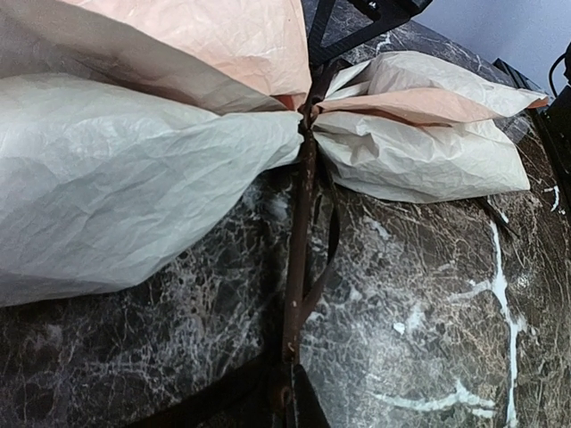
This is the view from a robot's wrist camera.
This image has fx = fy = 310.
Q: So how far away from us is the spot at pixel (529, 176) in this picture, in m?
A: 0.206 m
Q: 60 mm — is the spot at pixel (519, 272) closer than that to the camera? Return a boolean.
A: false
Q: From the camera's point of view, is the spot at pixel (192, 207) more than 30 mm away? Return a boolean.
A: true
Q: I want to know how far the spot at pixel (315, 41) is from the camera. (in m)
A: 0.197 m
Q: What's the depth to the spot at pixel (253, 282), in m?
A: 0.117 m
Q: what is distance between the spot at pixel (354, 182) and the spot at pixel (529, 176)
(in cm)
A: 20.0 cm
